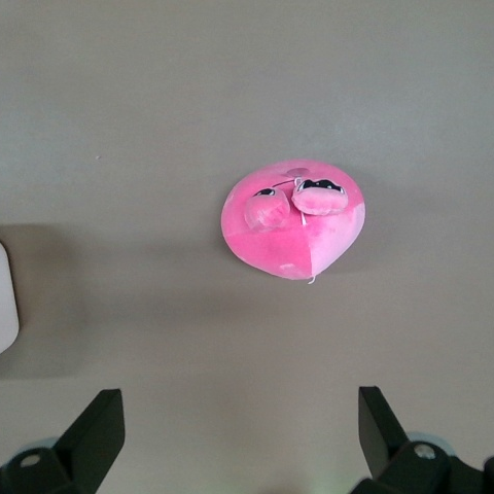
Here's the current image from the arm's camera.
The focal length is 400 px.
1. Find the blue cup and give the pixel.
I can't see the blue cup here.
2. Point to the toy, then give the depth in cm.
<293, 218>, 43.9 centimeters
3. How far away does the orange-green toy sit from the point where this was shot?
I'd need a view that shows the orange-green toy, and this one doesn't.
